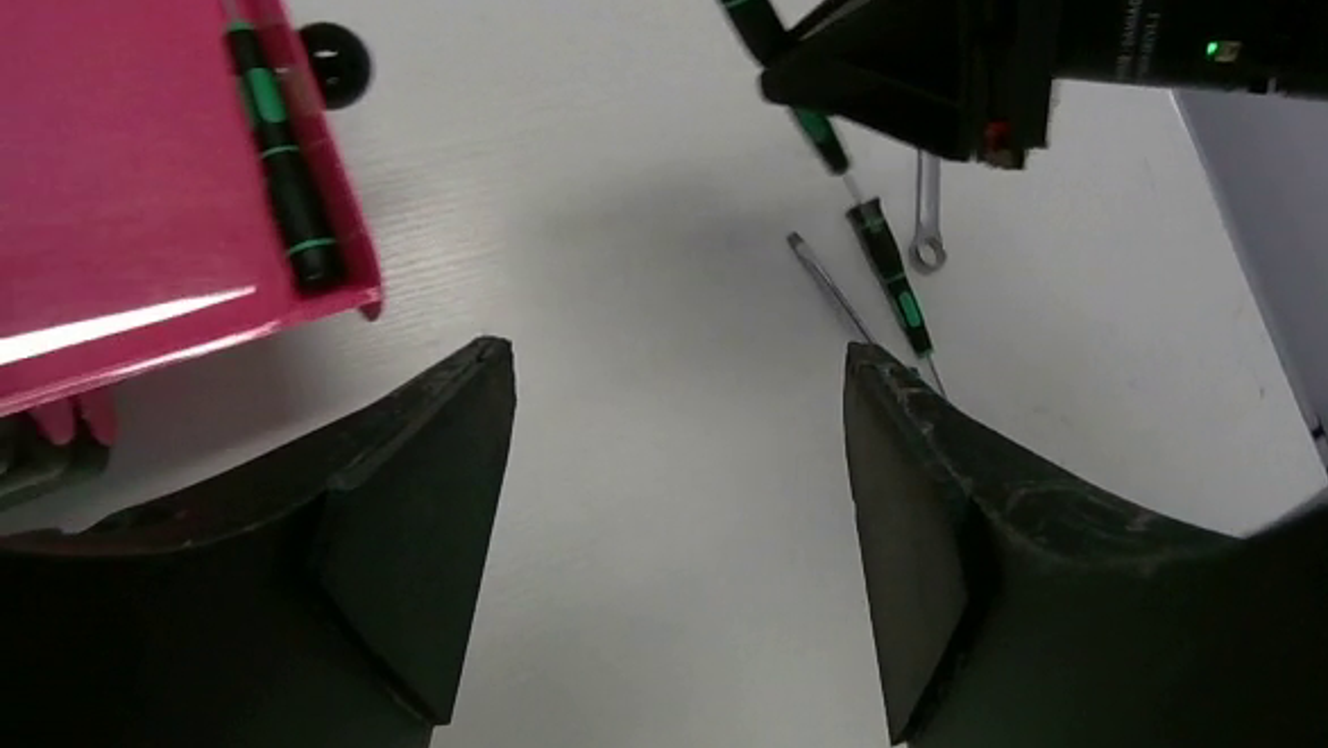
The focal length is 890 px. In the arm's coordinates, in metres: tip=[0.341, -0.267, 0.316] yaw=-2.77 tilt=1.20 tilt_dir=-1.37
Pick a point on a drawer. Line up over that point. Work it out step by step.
Drawer: pixel (123, 48)
Going straight down, the gripper lands at: (436, 457)
Gap right in the image ≈ -0.126 m
Gap up in the image ≈ 0.119 m
Image right, in the arm's axes = (cos(yaw), sin(yaw)) = (cos(-2.77), sin(-2.77)) = (-0.932, -0.363)
Image up, in the arm's axes = (-sin(yaw), cos(yaw)) = (0.363, -0.932)
Move = gap right · image right + gap up · image up = -0.126 · (-0.932, -0.363) + 0.119 · (0.363, -0.932) = (0.161, -0.065) m
New position = tip + move = (0.341, -0.267) + (0.161, -0.065) = (0.502, -0.332) m
Length of the move = √(0.161² + (-0.065)²) = 0.174 m
Lined up to begin with (within 0.02 m)? 0.174 ≥ 0.02, so no
